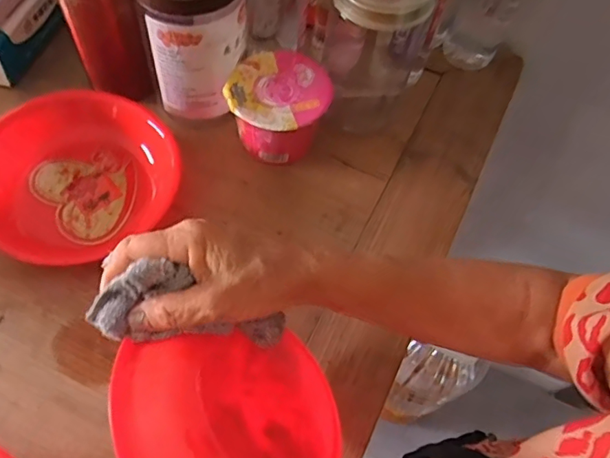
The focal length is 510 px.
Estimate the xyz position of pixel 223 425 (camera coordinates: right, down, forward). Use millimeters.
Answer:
(-48, 116, 287)

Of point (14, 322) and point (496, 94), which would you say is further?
point (496, 94)

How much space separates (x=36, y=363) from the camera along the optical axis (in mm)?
409

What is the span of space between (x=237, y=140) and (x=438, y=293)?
295 millimetres

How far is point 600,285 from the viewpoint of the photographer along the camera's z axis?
1.045 ft

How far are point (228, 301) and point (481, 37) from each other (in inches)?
19.79

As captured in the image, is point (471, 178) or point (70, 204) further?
point (471, 178)

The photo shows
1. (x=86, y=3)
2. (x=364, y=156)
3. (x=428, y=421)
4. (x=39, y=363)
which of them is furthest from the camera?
(x=428, y=421)

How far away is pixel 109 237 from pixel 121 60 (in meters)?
0.181

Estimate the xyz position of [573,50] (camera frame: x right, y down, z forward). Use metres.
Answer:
(0.309, -0.202, 0.639)

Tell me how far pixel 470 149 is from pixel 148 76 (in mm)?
346

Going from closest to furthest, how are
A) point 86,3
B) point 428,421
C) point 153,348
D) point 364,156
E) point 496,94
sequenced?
point 153,348, point 86,3, point 364,156, point 496,94, point 428,421

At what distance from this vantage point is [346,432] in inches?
16.11

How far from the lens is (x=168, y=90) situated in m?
0.516

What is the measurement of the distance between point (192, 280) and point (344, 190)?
0.260 meters

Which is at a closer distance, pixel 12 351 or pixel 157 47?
pixel 12 351

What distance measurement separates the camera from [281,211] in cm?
52.0

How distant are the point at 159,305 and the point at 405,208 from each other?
29.4 centimetres

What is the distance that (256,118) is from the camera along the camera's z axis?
1.565 feet

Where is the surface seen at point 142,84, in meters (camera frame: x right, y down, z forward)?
(-0.171, -0.147, 0.542)

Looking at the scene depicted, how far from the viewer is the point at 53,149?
0.502 metres

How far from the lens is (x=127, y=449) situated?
0.264 meters

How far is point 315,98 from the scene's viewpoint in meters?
0.497
